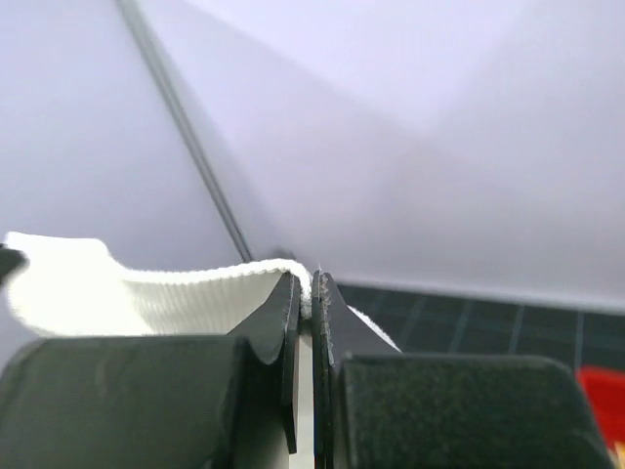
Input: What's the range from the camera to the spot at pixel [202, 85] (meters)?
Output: About 0.962 meters.
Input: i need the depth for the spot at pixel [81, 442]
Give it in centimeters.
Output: I'd estimate 2.9 centimeters.
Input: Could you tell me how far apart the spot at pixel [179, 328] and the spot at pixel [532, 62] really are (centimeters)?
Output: Around 65.1 centimeters.
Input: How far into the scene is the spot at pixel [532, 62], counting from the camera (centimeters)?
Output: That's 59.5 centimeters.
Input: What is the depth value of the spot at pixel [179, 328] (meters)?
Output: The camera is 0.219 meters from the spot at pixel [179, 328].
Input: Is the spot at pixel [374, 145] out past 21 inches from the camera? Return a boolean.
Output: True
